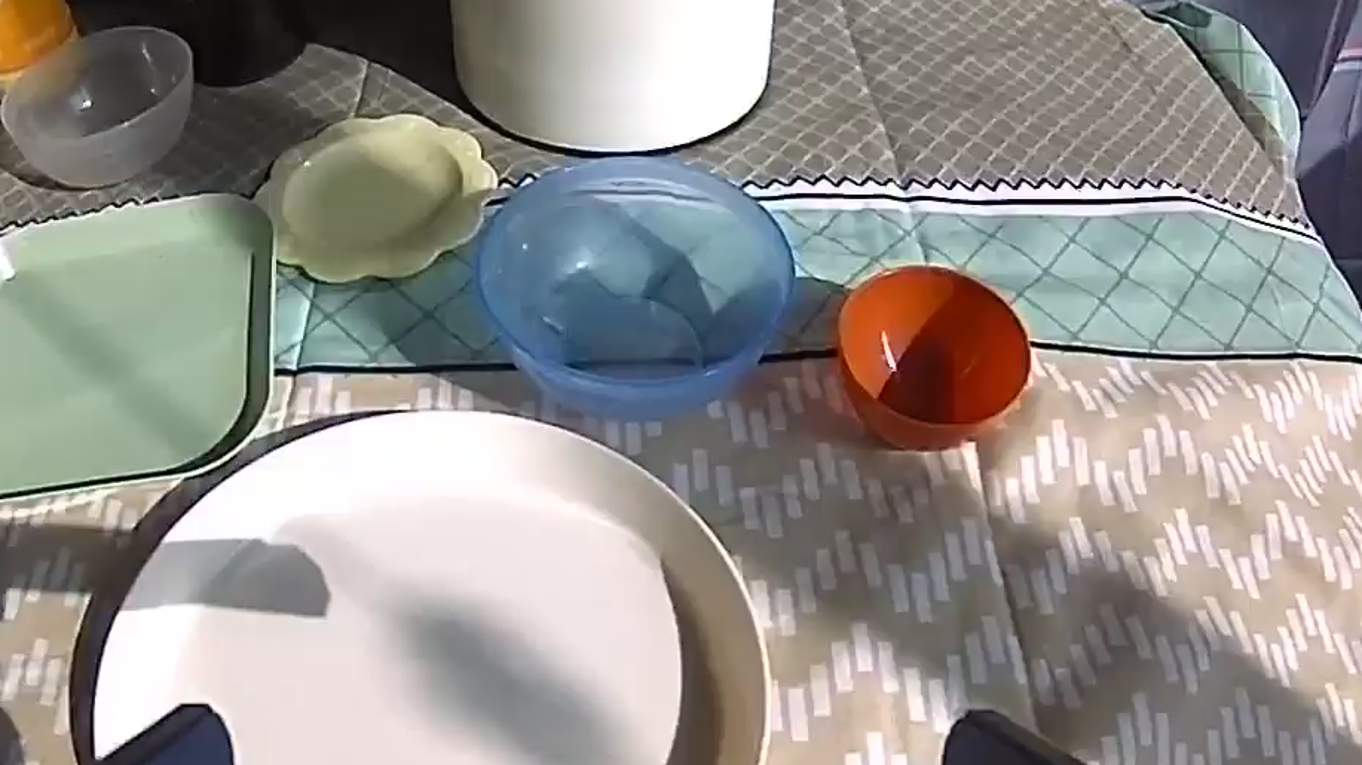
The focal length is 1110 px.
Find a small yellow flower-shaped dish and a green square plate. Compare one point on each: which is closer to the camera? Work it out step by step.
Small yellow flower-shaped dish: pixel (376, 199), depth ≈ 44.1 cm
Green square plate: pixel (101, 348), depth ≈ 39.6 cm
Depths: 39.6 < 44.1
Closer: green square plate
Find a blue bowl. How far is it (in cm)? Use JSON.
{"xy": [639, 303], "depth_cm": 40.8}
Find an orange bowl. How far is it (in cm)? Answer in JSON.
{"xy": [936, 355], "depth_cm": 37.7}
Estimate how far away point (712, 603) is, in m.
0.322
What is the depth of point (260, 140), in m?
0.462
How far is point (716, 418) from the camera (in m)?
0.377
